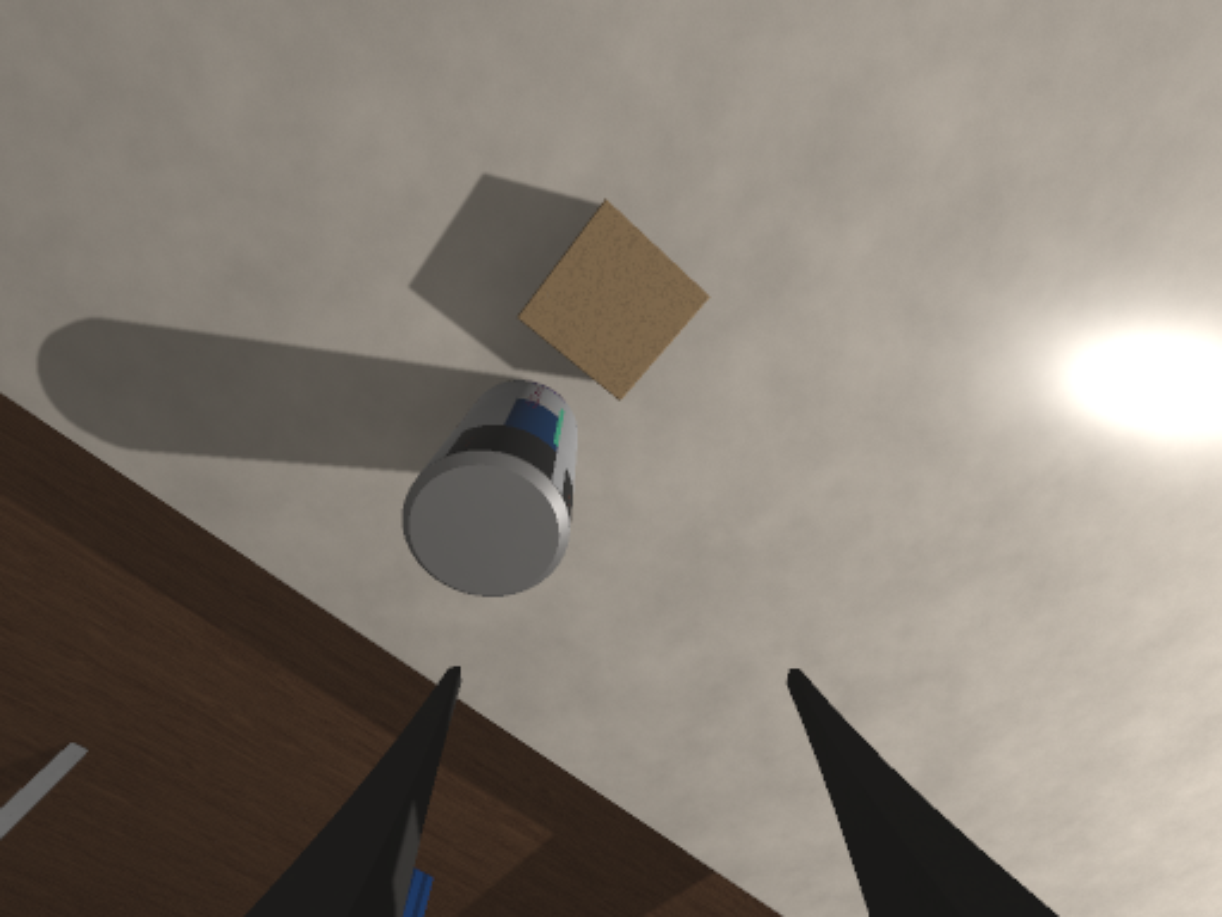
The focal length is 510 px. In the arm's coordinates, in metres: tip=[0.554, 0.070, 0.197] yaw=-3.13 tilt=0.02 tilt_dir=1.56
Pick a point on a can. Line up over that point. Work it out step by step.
Can: at (497, 493)
Where the gripper would land: (606, 414)
Error right in the picture: about -0.044 m
Error up in the picture: about 0.006 m, after correcting for the viewing angle (in raw pixels, the point is below the landing spot)
Picture right, in the arm's axes = (cos(yaw), sin(yaw)) = (cos(-3.13), sin(-3.13)) = (-1.000, -0.012)
Picture up, in the arm's axes = (-sin(yaw), cos(yaw)) = (0.012, -1.000)
Move = error right * picture right + error up * picture up = -0.044 * (-1.000, -0.012) + 0.006 * (0.012, -1.000) = (0.044, -0.005) m
Target = tip + move = (0.554, 0.070) + (0.044, -0.005) = (0.598, 0.065) m
Distance to move = sqrt(0.044^2 + (-0.005)^2) = 0.044 m
Lined up already (within 0.02 m)? 0.044 >= 0.02, so no
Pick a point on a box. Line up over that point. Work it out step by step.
Box: at (612, 302)
Where the gripper would land: (606, 414)
Error right in the picture: about 0.000 m
Error up in the picture: about 0.069 m
Picture right, in the arm's axes = (cos(yaw), sin(yaw)) = (cos(-3.13), sin(-3.13)) = (-1.000, -0.012)
Picture up, in the arm's axes = (-sin(yaw), cos(yaw)) = (0.012, -1.000)
Move = error right * picture right + error up * picture up = 0.000 * (-1.000, -0.012) + 0.069 * (0.012, -1.000) = (0.001, -0.069) m
Target = tip + move = (0.554, 0.070) + (0.001, -0.069) = (0.555, 0.001) m
Distance to move = sqrt(0.001^2 + (-0.069)^2) = 0.069 m
Lined up already (within 0.02 m)? 0.069 >= 0.02, so no
